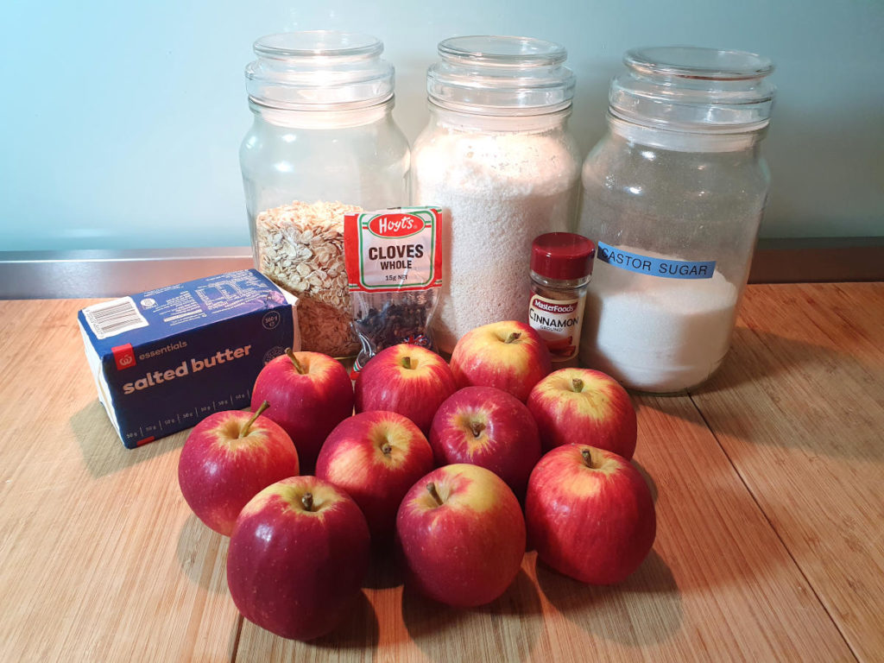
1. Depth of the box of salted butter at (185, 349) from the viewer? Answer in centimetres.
53.7
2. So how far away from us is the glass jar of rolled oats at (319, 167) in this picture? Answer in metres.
0.610
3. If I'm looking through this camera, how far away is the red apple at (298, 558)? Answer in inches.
16.4
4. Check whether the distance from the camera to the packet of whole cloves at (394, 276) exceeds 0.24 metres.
yes
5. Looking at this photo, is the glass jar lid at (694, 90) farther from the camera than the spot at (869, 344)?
no
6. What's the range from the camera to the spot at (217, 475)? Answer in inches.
18.2
